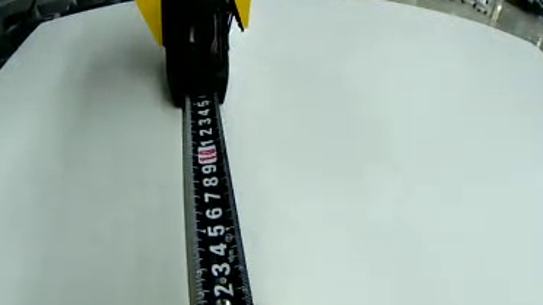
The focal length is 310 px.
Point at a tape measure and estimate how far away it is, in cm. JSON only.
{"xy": [221, 286], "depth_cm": 12.9}
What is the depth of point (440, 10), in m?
3.009
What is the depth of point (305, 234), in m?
0.159
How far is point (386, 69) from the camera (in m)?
0.277
